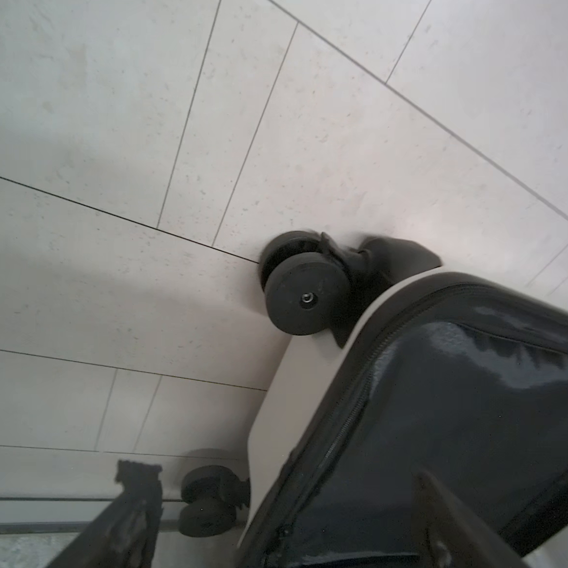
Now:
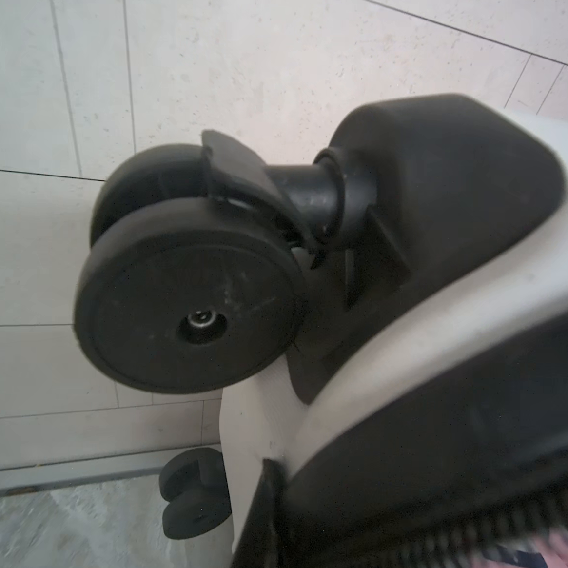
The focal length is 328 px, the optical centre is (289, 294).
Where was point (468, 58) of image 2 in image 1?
[541, 222]
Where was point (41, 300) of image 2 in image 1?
[57, 336]
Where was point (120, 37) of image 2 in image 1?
[255, 116]
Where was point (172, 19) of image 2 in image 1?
[313, 116]
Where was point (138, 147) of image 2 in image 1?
[227, 215]
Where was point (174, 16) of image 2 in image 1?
[315, 114]
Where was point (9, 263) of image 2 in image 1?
[38, 292]
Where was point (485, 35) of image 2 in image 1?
[561, 209]
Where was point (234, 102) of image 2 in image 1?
[336, 201]
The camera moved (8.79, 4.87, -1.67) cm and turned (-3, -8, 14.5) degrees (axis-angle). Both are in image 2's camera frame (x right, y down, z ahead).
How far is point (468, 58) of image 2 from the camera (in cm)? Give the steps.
Match in image 1: (541, 222)
Lens distortion: small, but non-square pixels can throw off triangulation
Estimated depth ≈ 26.4 cm
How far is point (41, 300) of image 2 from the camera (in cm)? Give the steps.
Match in image 1: (57, 336)
Lens distortion: small
Without the rotation = (57, 336) rotated by (3, 8, -14.5) degrees = (135, 362)
Disparity in x = 135 - 41 = 94 px
Pixels from centre = 135 - 289 = -154 px
Depth = (focal length × move right - pixels from centre × move ahead) / disparity = (328 × 8.79 - (-154) × (-1.67)) / 94 = (2883.12 - 257.18) / 94 = 2625.94 / 94 = 27.9 cm
